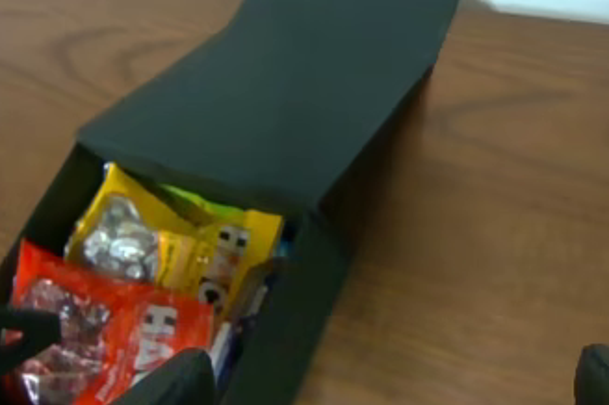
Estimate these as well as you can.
In image terms, to be aligned with the gripper, the lid at (249, 127) must travel to the right.
In this picture, the lid at (249, 127) is positioned, with respect to the candy bag at (129, 322), to the right.
Vertical direction in the photo, the candy bag at (129, 322) to the lid at (249, 127): up.
